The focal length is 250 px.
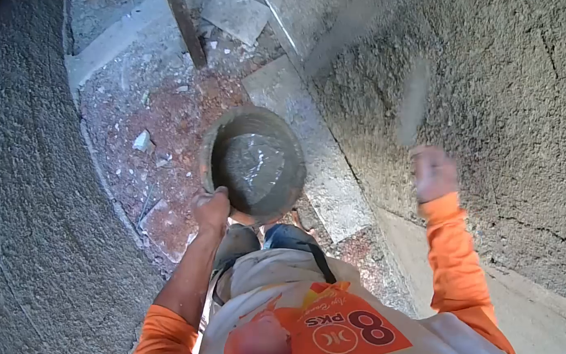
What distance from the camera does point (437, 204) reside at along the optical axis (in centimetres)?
32.5

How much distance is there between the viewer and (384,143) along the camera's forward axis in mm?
753

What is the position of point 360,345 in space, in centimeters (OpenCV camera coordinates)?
(6.7, 15.5, 18.7)

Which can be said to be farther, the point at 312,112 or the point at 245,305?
the point at 312,112

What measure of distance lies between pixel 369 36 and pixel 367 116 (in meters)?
0.29

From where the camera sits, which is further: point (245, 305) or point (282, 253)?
point (282, 253)

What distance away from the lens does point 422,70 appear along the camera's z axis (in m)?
0.43

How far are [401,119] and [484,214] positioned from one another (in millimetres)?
317

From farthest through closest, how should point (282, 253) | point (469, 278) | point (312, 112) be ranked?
point (312, 112) > point (282, 253) > point (469, 278)

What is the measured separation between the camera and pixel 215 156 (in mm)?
601

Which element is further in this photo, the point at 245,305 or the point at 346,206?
the point at 346,206

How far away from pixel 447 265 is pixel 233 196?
1.581 ft

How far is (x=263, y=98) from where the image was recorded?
45.53 inches

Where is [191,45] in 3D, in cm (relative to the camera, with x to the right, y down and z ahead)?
(-42.8, -59.0, 97.3)

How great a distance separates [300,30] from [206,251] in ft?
2.93

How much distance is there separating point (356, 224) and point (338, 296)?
40.16 inches

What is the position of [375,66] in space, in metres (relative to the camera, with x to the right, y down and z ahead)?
(0.223, -0.293, 0.578)

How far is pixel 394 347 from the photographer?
0.18 meters

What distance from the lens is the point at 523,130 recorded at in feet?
0.84

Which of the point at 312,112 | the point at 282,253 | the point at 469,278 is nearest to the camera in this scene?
the point at 469,278

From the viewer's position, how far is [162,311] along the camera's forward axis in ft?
0.98

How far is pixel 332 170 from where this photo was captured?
1212 millimetres

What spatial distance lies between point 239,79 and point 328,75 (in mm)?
492
